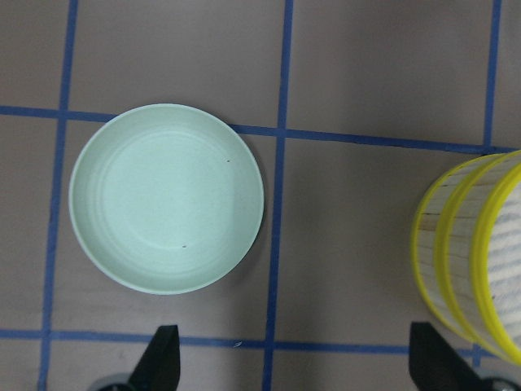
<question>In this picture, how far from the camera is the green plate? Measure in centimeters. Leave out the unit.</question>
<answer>41.6</answer>
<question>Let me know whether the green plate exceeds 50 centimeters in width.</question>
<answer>No</answer>
